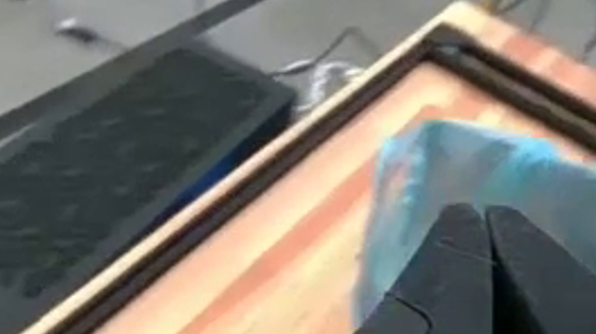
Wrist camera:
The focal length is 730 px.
(1) Given point (272, 215) and point (344, 19), return the one closer to the camera.
Solution: point (272, 215)
(2) the depth at point (177, 89)? Use metres.
Solution: 1.15 m
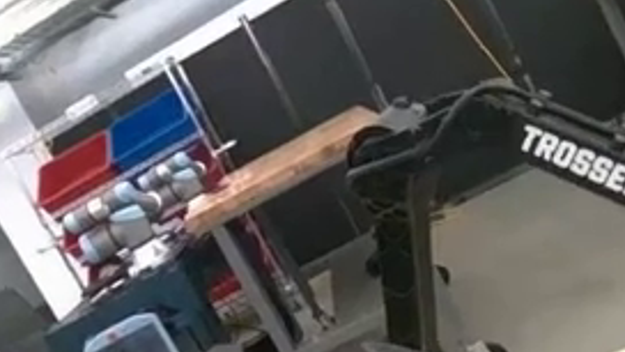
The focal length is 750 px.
(3) Given point (106, 242) and point (460, 24), return the one closer to the camera.
Solution: point (106, 242)
(4) the depth at point (380, 222)? Use metres.
Solution: 0.63 m
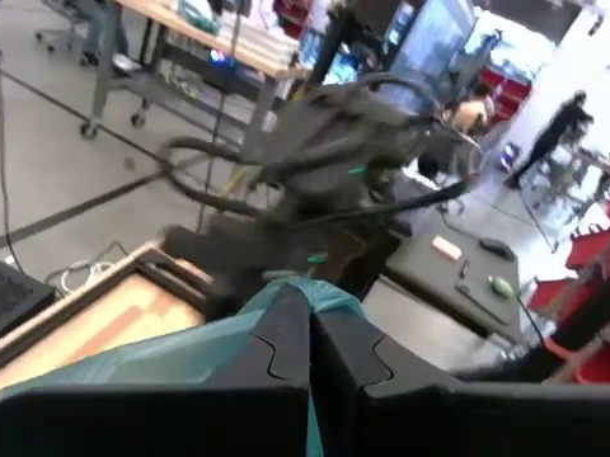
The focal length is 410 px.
(5) Given point (506, 429) and point (45, 105), return the one closer to the camera.
Solution: point (506, 429)
(6) the depth at point (50, 235)? Use metres.
Solution: 1.89 m
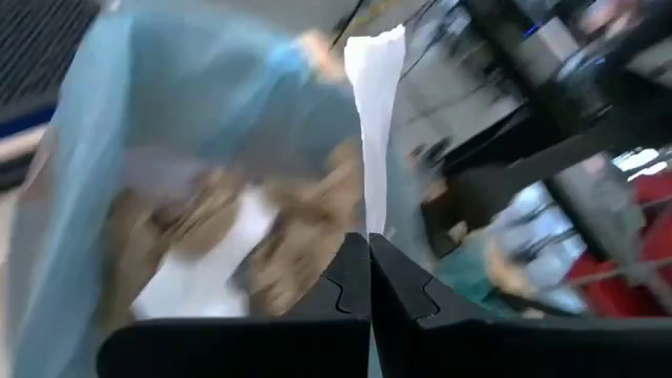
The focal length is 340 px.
(7) Given point (516, 77) and point (216, 70), return the one closer to the camera.
Solution: point (216, 70)
(8) the depth at point (548, 68)? Use metres.
Solution: 0.71 m
